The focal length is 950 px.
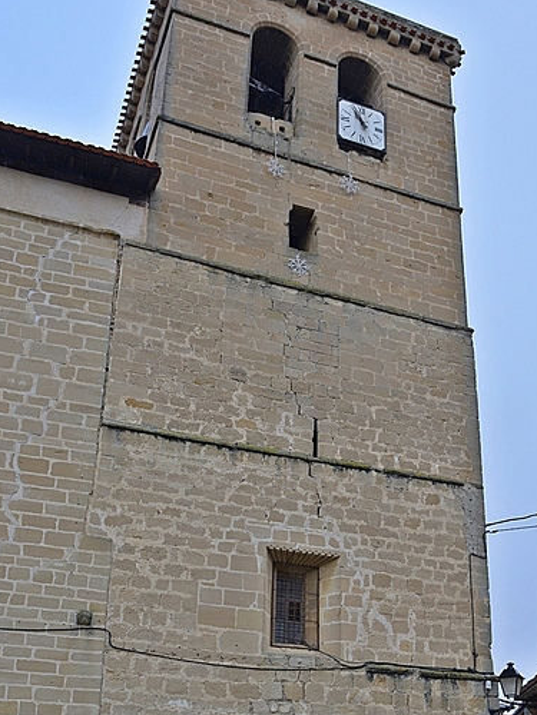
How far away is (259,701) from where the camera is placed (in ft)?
25.8

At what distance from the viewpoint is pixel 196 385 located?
8888mm

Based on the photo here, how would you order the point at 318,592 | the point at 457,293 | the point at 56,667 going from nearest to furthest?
the point at 56,667
the point at 318,592
the point at 457,293

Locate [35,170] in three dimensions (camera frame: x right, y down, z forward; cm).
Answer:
(-227, -182, 926)

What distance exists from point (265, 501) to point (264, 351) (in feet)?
5.03

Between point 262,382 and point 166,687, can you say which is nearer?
point 166,687

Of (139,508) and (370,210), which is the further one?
(370,210)

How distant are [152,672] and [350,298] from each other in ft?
14.2

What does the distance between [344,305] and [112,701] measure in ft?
15.0

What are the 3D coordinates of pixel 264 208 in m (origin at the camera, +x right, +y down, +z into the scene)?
(-0.05, -1.60, 10.12)

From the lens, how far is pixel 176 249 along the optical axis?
31.0ft

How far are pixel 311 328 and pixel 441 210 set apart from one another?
2640 mm

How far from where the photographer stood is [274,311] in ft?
31.3

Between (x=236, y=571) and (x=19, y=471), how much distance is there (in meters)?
2.04

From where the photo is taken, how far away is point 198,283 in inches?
369

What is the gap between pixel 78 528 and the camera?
7890mm

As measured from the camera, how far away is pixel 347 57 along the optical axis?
39.4ft

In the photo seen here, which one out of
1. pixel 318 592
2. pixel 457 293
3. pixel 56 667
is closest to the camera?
pixel 56 667

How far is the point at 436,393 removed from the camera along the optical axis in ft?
32.6

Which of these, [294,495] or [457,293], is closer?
[294,495]

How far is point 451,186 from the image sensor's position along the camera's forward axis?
11.5 meters

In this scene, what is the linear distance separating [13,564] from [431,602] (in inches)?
150

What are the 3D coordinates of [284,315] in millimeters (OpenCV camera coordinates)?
(159, -426, 9576)
